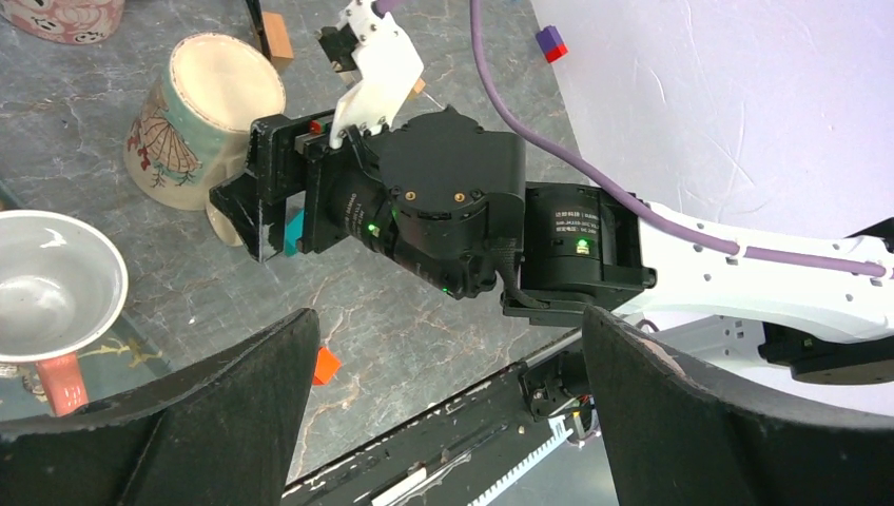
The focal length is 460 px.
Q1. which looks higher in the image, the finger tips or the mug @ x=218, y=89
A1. In the image, the mug @ x=218, y=89 appears higher than the finger tips.

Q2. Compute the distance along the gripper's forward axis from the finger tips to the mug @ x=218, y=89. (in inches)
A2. I'd say 7.6 in.

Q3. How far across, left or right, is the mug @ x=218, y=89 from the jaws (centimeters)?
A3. 15.1 cm left, more or less.

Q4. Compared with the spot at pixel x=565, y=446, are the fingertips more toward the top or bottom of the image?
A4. The fingertips are nearer the top of the image than the spot at pixel x=565, y=446.

